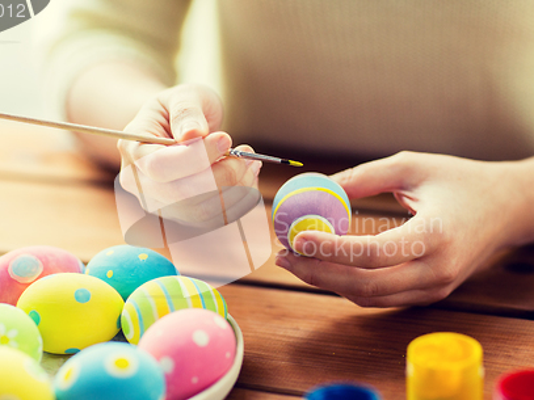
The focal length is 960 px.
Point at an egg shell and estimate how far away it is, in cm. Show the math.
Location: (109, 386)
Opposite edges: (55, 392), (163, 378)
Span in the image = √((163 − 55)² + (392 − 378)²) = 109 px
Actual span ≈ 4.9 cm
Distance from the camera = focal length × actual span / span in the image = 960 × 4.9 / 109 = 43.2 cm
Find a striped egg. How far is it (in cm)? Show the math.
Location: (167, 302)
Opposite edges: (122, 316), (217, 290)
Span in the image = √((217 − 122)² + (316 − 290)²) = 98 px
Actual span ≈ 5.2 cm
Distance from the camera = focal length × actual span / span in the image = 960 × 5.2 / 98 = 50.9 cm
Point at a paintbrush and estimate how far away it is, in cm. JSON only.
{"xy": [134, 137], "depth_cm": 54.4}
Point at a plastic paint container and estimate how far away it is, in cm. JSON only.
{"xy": [444, 380], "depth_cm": 43.2}
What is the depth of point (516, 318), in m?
0.561
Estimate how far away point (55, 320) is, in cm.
50.3
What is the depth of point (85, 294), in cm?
51.0
